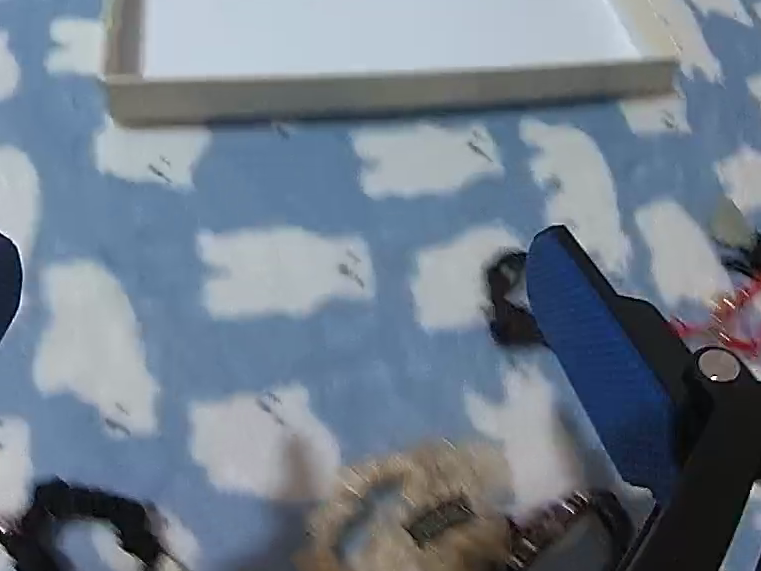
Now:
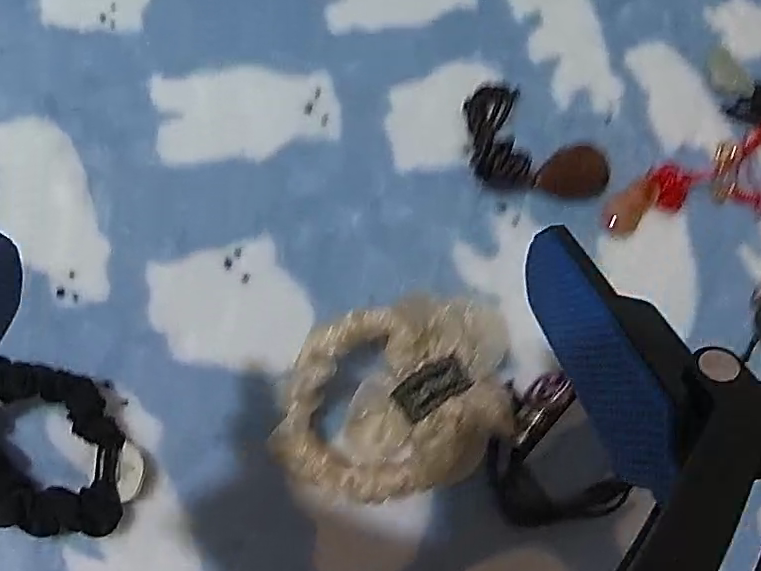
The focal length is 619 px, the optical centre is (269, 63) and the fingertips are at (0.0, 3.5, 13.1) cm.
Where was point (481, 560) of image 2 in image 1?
out of view
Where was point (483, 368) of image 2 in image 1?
[487, 504]
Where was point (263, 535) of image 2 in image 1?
out of view
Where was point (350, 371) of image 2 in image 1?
[369, 506]
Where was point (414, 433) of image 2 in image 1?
[423, 558]
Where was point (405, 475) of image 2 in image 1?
out of view
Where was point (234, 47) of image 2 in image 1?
[277, 208]
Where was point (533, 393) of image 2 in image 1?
[530, 523]
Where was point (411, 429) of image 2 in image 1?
[420, 554]
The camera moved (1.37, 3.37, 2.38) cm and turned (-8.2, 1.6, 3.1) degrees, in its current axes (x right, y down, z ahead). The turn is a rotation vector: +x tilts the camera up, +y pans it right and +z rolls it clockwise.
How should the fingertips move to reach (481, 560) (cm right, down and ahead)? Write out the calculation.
Match in image 1: out of view, so can't triangulate
Depth ≈ 15.6 cm
Right of the camera ≈ 7.5 cm
Down from the camera ≈ 17.6 cm
From the fingertips = (right, down, depth) - fingertips = (7.5, 17.6, 15.6) - (0.0, 3.5, 13.1) = (7.5, 14.1, 2.5) cm
Would the fingertips close on that exact spot? no
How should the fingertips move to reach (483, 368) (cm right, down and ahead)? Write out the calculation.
Match in image 1: (487, 504)
Lens distortion: too large to triangulate
Depth ≈ 18.3 cm
Right of the camera ≈ 7.3 cm
Down from the camera ≈ 10.4 cm
From the fingertips = (right, down, depth) - fingertips = (7.3, 10.4, 18.3) - (0.0, 3.5, 13.1) = (7.3, 6.9, 5.2) cm
Would the fingertips close on that exact spot? no
